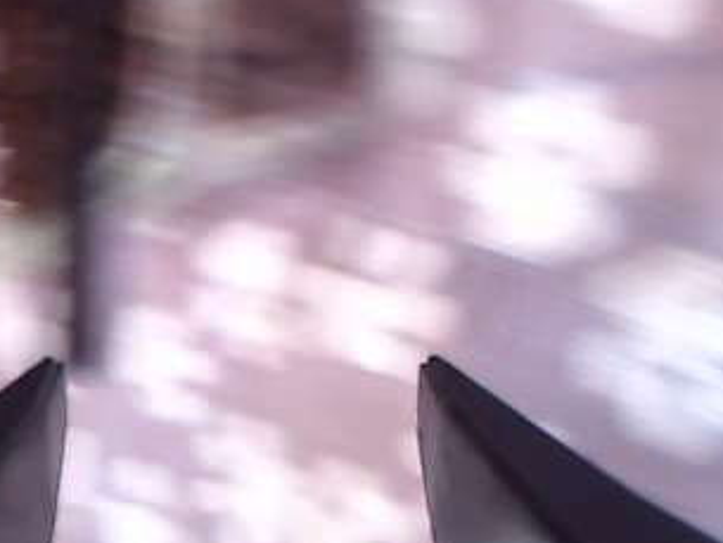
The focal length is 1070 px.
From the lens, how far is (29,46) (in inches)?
8.68

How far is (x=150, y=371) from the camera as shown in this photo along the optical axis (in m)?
0.276

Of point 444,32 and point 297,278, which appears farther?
point 297,278

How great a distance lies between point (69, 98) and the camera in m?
0.210

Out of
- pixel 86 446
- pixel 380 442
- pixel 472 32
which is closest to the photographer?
pixel 472 32

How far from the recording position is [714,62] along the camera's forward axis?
0.534ft

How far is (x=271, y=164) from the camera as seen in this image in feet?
0.762

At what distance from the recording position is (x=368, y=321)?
218mm

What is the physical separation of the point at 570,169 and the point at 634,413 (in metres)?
0.040

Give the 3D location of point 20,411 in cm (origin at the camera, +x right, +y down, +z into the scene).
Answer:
(-3.6, 1.5, 11.1)

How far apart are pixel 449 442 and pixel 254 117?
0.089 metres

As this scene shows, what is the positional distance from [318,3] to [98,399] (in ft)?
0.467

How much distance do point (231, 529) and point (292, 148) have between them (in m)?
0.098

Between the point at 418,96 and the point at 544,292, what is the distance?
0.146 ft

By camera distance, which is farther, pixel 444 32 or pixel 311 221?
pixel 311 221

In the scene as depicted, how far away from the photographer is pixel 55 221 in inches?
8.37

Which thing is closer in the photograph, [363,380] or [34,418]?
[34,418]

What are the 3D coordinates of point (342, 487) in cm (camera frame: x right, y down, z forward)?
(-0.4, 4.4, 22.7)

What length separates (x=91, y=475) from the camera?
0.978 feet

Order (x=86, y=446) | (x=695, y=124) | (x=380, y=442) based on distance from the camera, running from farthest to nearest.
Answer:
(x=86, y=446)
(x=380, y=442)
(x=695, y=124)

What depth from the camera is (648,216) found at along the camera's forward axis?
0.565 feet

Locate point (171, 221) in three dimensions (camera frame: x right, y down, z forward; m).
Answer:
(-0.047, -0.012, 0.265)

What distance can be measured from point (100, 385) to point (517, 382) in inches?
5.56
